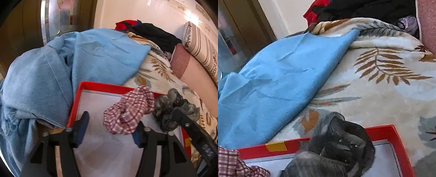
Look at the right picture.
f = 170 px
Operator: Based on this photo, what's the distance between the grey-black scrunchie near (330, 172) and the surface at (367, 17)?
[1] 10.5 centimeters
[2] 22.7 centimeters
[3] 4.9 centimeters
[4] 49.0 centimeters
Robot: 4
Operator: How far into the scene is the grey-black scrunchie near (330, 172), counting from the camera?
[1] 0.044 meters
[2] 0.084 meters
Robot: 2
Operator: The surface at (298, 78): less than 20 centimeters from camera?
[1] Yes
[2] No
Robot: 2
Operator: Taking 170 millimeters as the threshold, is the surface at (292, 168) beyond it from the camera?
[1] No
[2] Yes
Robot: 1
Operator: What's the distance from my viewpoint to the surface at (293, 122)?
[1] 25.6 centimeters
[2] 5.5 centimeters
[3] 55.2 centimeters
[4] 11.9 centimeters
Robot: 1
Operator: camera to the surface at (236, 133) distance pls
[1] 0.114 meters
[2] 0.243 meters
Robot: 2
